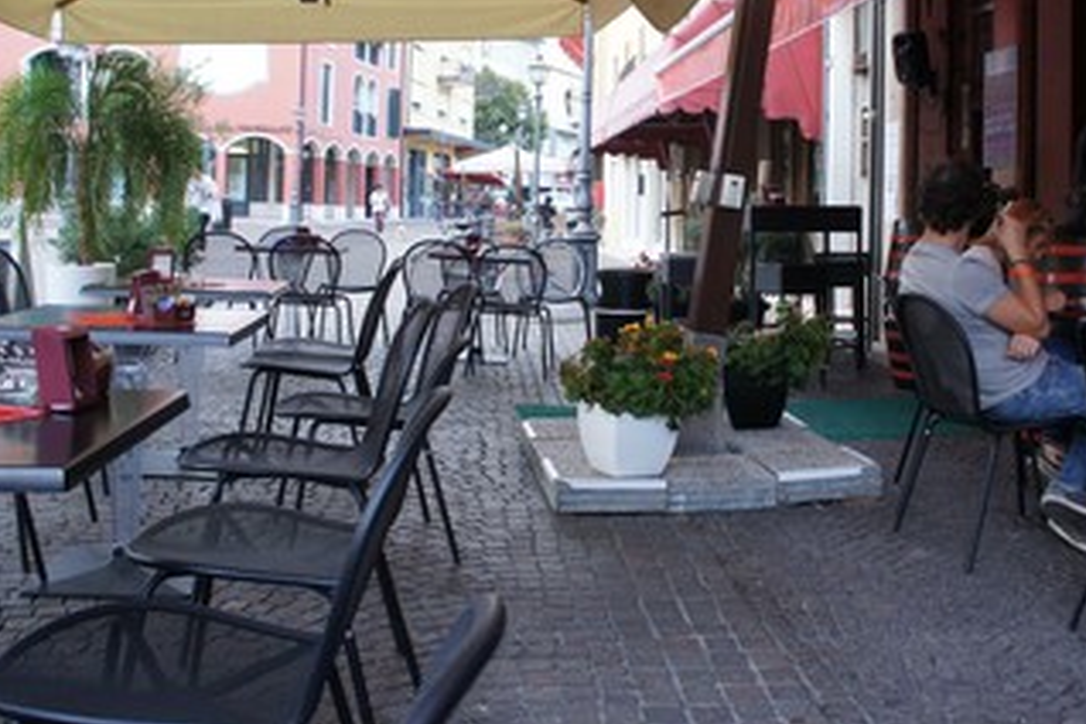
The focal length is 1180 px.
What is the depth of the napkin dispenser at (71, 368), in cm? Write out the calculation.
Edges: (71, 327), (71, 412)
Actual size ~ 14.8 cm
Size in the image = 412 - 327 = 85 px
Depth = focal length * actual size / size in the image = 1180 * 14.8 / 85 = 205.5 cm
